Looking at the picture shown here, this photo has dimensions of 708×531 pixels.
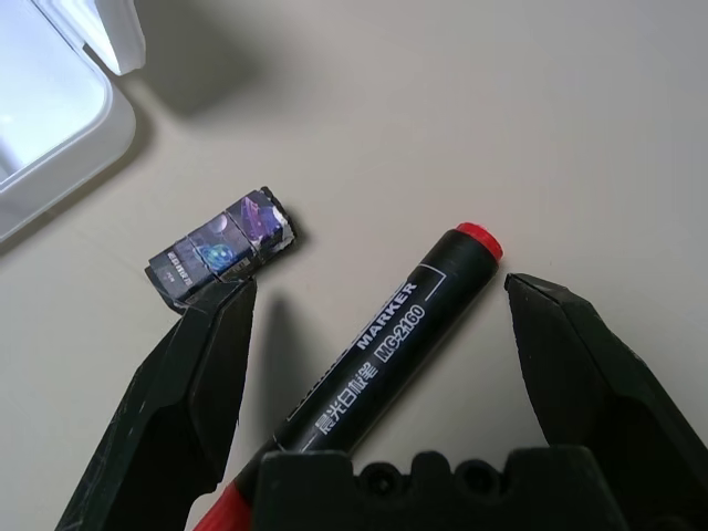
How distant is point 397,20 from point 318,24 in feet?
0.10

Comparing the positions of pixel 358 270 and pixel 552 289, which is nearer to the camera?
pixel 552 289

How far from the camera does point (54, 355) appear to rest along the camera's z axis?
129 millimetres

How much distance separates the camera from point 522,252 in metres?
0.13

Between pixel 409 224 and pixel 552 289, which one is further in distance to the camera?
pixel 409 224

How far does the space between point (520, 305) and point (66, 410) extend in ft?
0.42

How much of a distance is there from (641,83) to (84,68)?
7.68 inches

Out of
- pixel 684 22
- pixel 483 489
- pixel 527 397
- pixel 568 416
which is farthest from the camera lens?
pixel 684 22

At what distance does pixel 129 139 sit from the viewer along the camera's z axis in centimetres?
15.2

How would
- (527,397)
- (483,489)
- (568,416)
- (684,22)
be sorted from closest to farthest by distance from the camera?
(483,489)
(568,416)
(527,397)
(684,22)

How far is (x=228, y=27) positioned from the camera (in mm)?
170

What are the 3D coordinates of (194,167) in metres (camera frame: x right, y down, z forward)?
(-0.052, -0.033, 0.149)

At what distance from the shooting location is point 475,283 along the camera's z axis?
12.4 cm

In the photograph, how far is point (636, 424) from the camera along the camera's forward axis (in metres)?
0.07

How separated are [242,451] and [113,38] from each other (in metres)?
0.12

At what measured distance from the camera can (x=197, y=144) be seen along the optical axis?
152mm

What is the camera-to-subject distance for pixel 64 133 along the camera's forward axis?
0.488ft

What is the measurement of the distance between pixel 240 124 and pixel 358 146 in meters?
0.04

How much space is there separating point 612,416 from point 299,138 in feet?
0.39

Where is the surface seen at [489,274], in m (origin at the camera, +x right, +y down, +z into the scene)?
(0.041, 0.003, 0.127)

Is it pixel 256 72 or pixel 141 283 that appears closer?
pixel 141 283

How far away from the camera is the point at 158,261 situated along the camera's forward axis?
12.8 centimetres

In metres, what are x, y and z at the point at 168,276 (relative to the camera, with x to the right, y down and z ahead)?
(-0.052, 0.003, 0.127)
